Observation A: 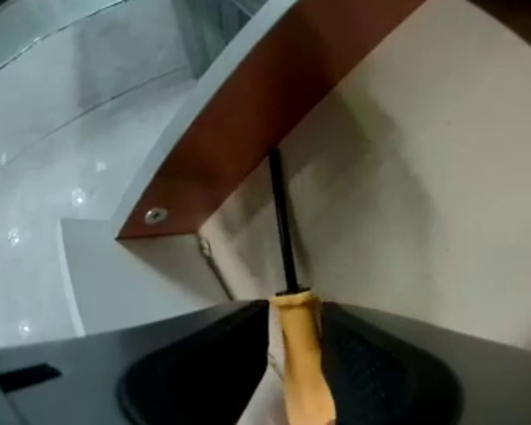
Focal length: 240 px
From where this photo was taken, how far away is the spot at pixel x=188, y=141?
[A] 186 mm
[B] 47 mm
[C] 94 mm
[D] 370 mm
[C] 94 mm
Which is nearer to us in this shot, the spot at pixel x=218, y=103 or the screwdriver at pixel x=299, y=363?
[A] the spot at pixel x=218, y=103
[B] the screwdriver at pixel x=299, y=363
[A] the spot at pixel x=218, y=103
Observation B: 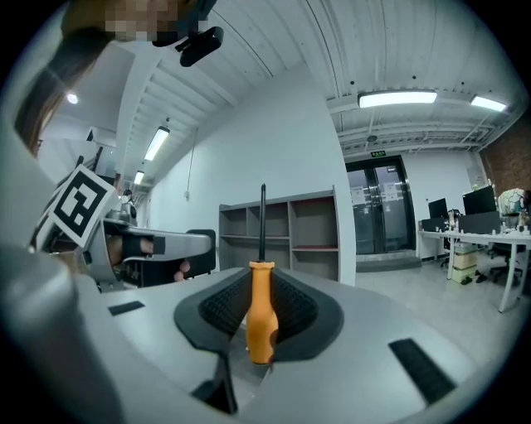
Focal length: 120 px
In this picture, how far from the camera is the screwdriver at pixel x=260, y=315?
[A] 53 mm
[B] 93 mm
[B] 93 mm
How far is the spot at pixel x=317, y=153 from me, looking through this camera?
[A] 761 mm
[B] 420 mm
[A] 761 mm
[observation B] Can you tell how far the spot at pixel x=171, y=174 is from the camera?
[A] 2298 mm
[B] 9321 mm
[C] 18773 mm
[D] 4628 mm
[A] 2298 mm
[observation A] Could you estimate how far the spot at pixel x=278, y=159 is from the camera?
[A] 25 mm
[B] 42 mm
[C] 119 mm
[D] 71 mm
[C] 119 mm
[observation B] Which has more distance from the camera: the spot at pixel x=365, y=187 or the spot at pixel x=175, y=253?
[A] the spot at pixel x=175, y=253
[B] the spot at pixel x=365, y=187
[B] the spot at pixel x=365, y=187
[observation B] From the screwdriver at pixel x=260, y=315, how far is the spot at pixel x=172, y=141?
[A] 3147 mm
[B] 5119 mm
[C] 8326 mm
[A] 3147 mm
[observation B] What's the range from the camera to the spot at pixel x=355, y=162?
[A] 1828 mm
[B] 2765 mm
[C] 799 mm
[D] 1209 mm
[B] 2765 mm
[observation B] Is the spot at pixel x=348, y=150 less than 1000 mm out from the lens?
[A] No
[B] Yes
[A] No
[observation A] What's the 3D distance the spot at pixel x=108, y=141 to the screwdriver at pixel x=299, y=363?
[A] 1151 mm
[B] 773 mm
[B] 773 mm
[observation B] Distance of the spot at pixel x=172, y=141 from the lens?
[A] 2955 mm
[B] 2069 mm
[B] 2069 mm
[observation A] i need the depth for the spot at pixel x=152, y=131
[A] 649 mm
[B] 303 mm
[A] 649 mm
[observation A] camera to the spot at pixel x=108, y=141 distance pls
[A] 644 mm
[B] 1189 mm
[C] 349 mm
[A] 644 mm
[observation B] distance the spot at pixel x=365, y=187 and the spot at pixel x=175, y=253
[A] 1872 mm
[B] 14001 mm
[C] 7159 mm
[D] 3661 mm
[D] 3661 mm
